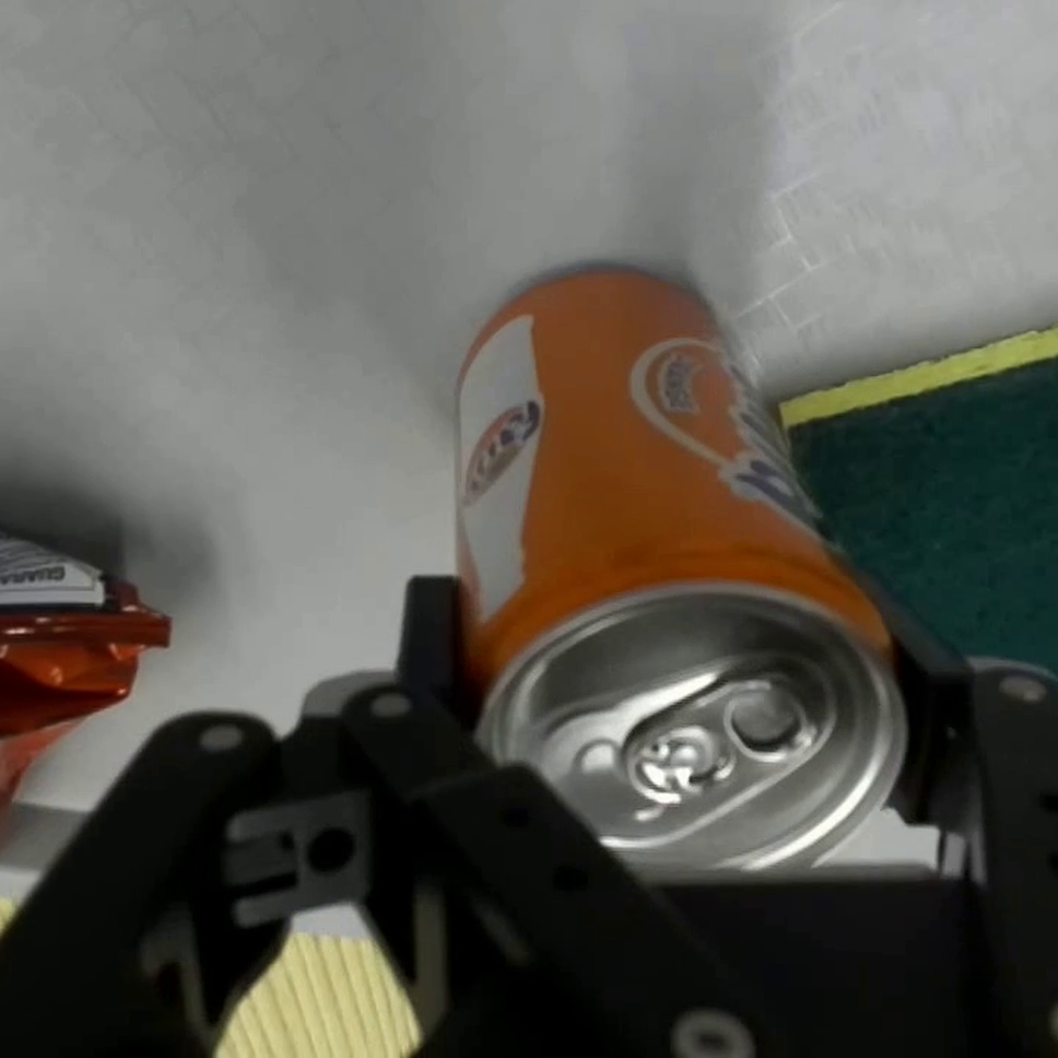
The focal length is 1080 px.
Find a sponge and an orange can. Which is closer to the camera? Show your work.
Sponge: pixel (986, 457), depth ~ 21.1 cm
Orange can: pixel (673, 629), depth ~ 13.3 cm
Depths: 13.3 < 21.1
Closer to the camera: orange can
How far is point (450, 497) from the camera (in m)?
0.231
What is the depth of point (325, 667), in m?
0.256
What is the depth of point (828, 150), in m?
0.191
